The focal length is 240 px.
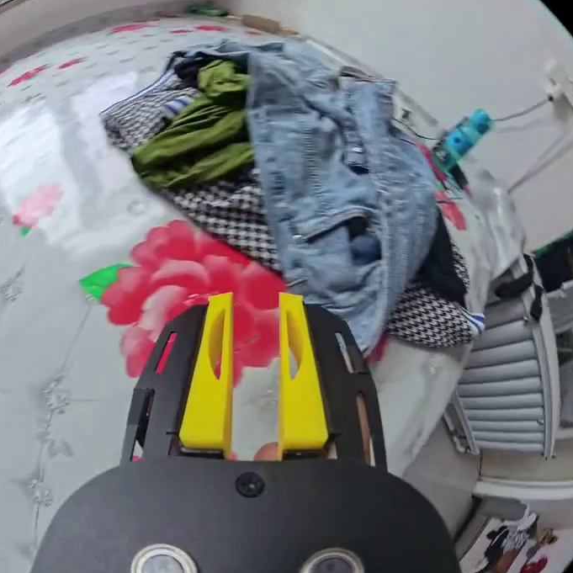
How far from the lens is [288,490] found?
41 mm

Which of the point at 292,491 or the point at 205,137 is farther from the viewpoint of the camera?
the point at 205,137

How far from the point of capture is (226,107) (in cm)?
26.6

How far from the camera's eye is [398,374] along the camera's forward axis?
0.904 ft

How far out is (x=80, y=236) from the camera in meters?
0.18

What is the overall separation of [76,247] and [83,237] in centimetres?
1.4

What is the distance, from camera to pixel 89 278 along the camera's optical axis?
0.18m

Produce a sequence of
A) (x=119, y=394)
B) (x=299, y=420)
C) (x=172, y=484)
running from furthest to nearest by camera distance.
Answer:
1. (x=119, y=394)
2. (x=299, y=420)
3. (x=172, y=484)

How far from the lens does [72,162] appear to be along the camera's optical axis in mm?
210

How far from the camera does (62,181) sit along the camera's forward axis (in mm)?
196

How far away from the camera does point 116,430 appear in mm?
144

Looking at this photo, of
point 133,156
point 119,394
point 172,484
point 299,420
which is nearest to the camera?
point 172,484

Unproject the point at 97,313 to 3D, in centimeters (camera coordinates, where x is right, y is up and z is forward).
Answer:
(-17.0, -2.3, 16.8)

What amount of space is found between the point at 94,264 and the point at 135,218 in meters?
0.07

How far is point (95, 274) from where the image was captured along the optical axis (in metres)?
0.18

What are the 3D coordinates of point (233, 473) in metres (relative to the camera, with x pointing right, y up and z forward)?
(-0.010, -0.042, 0.042)

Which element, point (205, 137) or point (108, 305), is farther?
point (205, 137)

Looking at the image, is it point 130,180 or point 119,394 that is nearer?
point 119,394

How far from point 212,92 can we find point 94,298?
0.31 metres

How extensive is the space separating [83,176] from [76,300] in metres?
0.17

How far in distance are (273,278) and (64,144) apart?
37.6cm

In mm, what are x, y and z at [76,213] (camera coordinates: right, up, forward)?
(-231, 89, 191)

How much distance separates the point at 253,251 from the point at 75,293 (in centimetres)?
19.1
